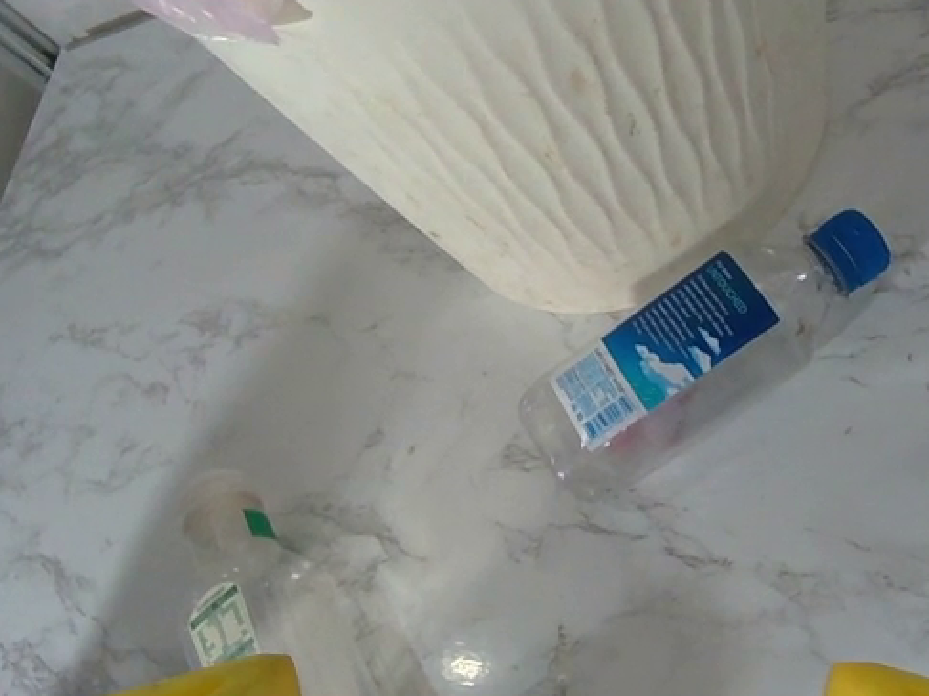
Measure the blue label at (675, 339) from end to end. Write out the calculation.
Real span ~ 8.9 cm
Edge pixels: (569, 414), (754, 285)
Span in the image = sqrt((754 - 569)**2 + (414 - 285)**2) = 226 px
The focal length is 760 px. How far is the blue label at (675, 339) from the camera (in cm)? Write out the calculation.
Distance = focal length * real span / span in the image = 760 * 8.9 / 226 = 29.9 cm
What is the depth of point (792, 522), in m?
0.31
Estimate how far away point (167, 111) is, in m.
0.62
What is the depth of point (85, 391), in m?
0.53
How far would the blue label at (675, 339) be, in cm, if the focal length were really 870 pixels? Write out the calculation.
Distance = focal length * real span / span in the image = 870 * 8.9 / 226 = 34.3 cm
